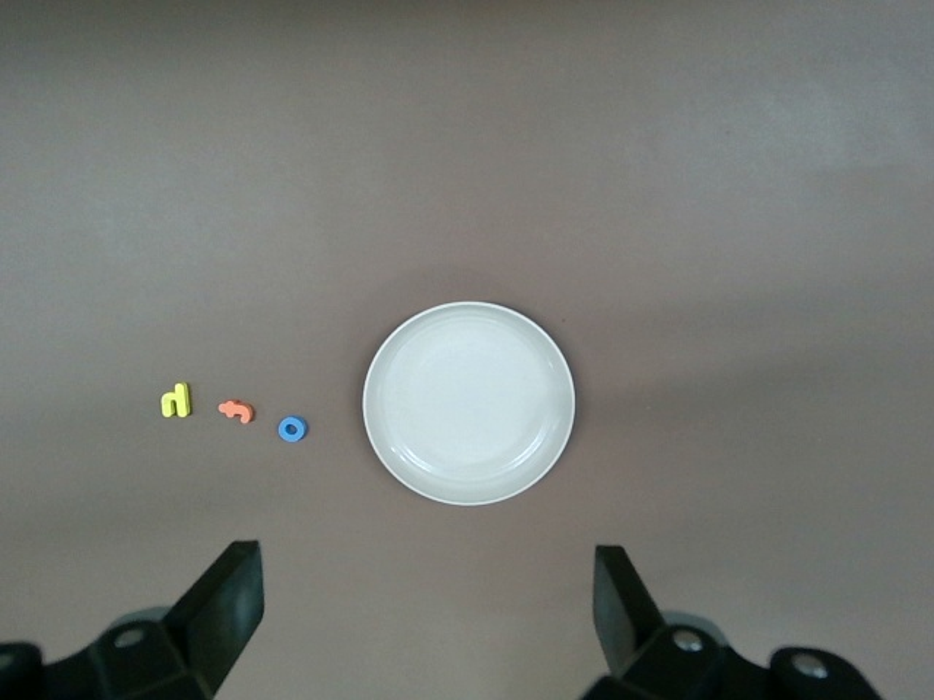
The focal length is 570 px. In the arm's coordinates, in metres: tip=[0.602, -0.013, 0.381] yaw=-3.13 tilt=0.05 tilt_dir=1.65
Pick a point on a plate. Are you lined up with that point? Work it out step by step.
Plate: pixel (469, 390)
Where the gripper would land: (453, 350)
Offset right in the picture ≈ 0.014 m
Offset up in the picture ≈ -0.040 m
Picture right, in the arm's axes = (cos(yaw), sin(yaw)) = (cos(-3.13), sin(-3.13)) = (-1.000, -0.012)
Picture up, in the arm's axes = (-sin(yaw), cos(yaw)) = (0.012, -1.000)
Move = offset right × picture right + offset up × picture up = 0.014 × (-1.000, -0.012) + (-0.040) × (0.012, -1.000) = (-0.014, 0.040) m
New position = tip + move = (0.602, -0.013) + (-0.014, 0.040) = (0.588, 0.027) m
Distance to move = √((-0.014)² + 0.040²) = 0.042 m
Lined up (within 0.02 m)? 0.042 ≥ 0.02, so no
